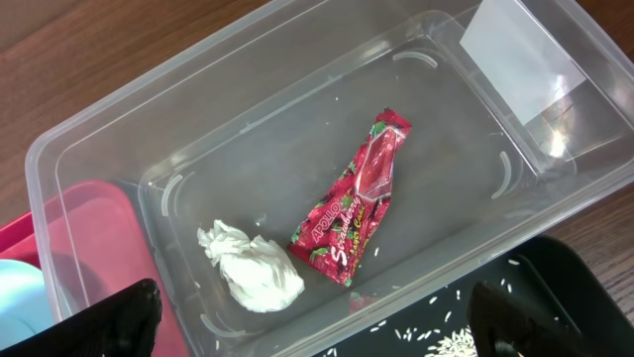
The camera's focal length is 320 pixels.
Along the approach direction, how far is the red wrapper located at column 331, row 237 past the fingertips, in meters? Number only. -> 0.13
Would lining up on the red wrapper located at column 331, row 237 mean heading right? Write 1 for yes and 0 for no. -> 1
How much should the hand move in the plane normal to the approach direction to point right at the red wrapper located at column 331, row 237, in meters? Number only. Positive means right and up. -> [0.01, -0.07]
